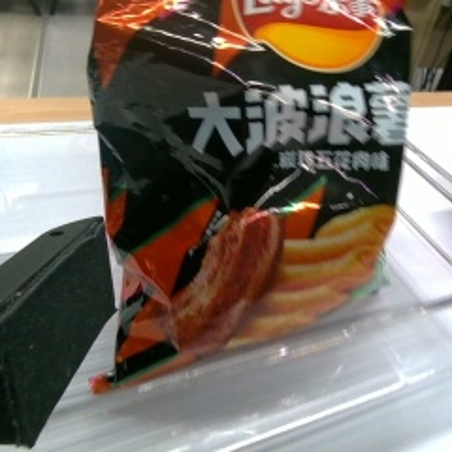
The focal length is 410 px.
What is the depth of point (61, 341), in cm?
7.4
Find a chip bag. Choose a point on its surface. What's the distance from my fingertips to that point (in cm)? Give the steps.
Where the fingertips would meet: pixel (300, 249), depth: about 11.2 cm
Chip bag: pixel (249, 179), depth: about 15.0 cm
Forward = object depth - fingertip depth = 15.0 - 11.2 = 3.8 cm
Right of the fingertips: about -1.5 cm
Down from the fingertips: about -2.3 cm
Distance = sqrt(forward^2 + right^2 + down^2) = sqrt(3.8^2 + (-1.5)^2 + (-2.3)^2) = 4.7 cm
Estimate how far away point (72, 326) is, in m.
0.08
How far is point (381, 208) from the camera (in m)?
0.16
